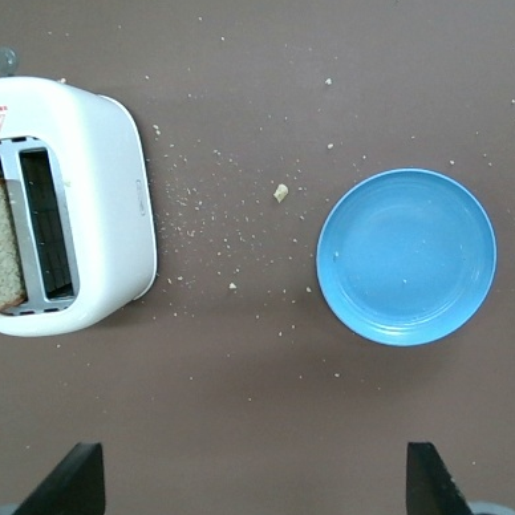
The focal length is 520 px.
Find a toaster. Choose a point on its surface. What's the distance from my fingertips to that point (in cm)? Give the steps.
Where the fingertips would meet: pixel (257, 453), depth ≈ 16.4 cm
Toaster: pixel (63, 144), depth ≈ 42.0 cm
Ahead = object depth - fingertip depth = 42.0 - 16.4 = 25.6 cm
Right of the fingertips ≈ -17.6 cm
Down from the fingertips ≈ -15.7 cm
Total distance = sqrt(ahead^2 + right^2 + down^2) = sqrt(25.6^2 + (-17.6)^2 + (-15.7)^2) = 34.8 cm
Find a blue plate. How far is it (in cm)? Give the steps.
Pixel: (408, 254)
Edge pixels: (318, 267), (495, 247)
Size in pixels = sqrt((495 - 318)^2 + (267 - 247)^2) = 178 px
Physical size ≈ 19.4 cm
Depth = focal length * physical size / size in pixels = 520 * 19.4 / 178 = 56.7 cm
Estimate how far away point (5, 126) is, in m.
0.417
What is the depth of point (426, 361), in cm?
60.6
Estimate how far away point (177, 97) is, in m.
0.565
